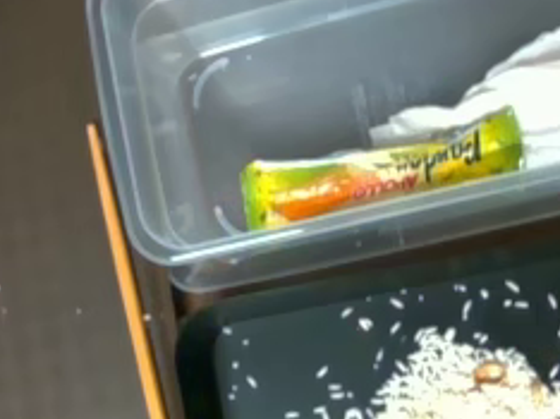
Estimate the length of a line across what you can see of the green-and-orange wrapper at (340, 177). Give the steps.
Physical size ~ 13.2 cm
Edges: (244, 198), (521, 140)
Apparent size = sqrt((521 - 244)**2 + (198 - 140)**2) = 283 px
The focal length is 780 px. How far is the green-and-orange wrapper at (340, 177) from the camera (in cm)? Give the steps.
Distance from the camera = focal length * physical size / apparent size = 780 * 13.2 / 283 = 36.4 cm
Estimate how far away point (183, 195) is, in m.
0.379
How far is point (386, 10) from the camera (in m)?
0.405
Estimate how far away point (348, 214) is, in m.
0.354
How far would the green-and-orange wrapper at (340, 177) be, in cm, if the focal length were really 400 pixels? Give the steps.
Distance from the camera = focal length * physical size / apparent size = 400 * 13.2 / 283 = 18.7 cm
